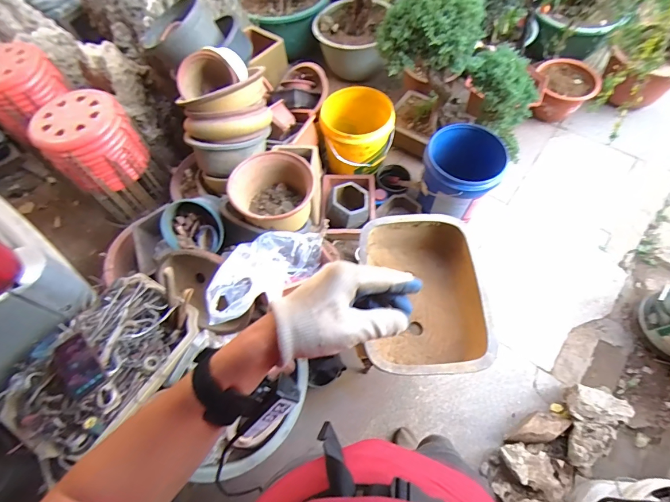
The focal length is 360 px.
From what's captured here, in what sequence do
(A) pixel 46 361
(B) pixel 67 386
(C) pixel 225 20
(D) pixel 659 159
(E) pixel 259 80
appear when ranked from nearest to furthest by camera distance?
(B) pixel 67 386 < (A) pixel 46 361 < (E) pixel 259 80 < (C) pixel 225 20 < (D) pixel 659 159

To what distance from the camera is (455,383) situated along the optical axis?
4.309 feet

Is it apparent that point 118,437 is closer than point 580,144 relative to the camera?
Yes

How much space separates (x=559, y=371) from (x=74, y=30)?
7.691ft

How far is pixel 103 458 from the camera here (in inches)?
12.52

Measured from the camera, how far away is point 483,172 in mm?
1279

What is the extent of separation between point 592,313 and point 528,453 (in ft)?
1.968

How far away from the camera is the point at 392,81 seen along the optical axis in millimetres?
2014

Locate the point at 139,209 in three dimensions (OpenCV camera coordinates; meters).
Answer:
(-0.820, -0.173, 1.498)

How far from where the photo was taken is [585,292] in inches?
55.78

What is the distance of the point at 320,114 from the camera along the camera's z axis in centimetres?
143.1

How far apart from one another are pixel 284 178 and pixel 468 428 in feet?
3.534

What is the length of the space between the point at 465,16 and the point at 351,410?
1.369 meters

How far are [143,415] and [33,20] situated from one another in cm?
169.7

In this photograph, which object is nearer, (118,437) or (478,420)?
(118,437)

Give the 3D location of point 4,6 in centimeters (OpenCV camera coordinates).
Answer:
(-113.4, -84.2, 122.5)

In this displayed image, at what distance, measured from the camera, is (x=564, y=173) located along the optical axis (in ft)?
5.615

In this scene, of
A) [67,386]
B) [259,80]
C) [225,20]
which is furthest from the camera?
[225,20]

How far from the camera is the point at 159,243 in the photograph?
50.28 inches

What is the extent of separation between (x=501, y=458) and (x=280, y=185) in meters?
1.185

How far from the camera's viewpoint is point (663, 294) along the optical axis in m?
1.282

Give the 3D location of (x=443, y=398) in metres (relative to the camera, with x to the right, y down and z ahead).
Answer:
(0.392, 0.535, 1.289)

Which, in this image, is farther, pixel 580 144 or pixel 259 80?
pixel 580 144
